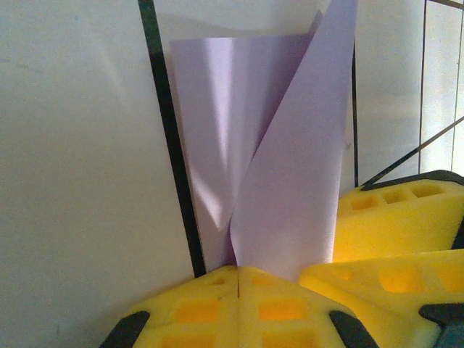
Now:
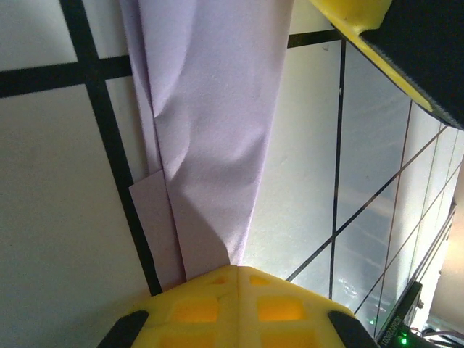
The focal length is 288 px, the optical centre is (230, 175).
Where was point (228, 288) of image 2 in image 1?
on the gripper
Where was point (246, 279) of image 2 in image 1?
on the gripper
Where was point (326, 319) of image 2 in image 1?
on the gripper
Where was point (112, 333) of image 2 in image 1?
on the gripper
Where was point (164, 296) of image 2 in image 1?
on the gripper
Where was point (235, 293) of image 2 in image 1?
on the gripper
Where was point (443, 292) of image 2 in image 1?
out of view
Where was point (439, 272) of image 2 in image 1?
out of view
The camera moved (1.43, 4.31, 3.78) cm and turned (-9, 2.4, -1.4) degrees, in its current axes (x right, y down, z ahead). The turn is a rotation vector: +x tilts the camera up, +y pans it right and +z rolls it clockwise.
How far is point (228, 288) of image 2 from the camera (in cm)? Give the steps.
In image 1: it moves with the camera, so can't triangulate
Estimated depth ~ 7.5 cm
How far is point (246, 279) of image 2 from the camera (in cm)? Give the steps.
In image 1: it moves with the camera, so can't triangulate
Estimated depth ~ 8.0 cm
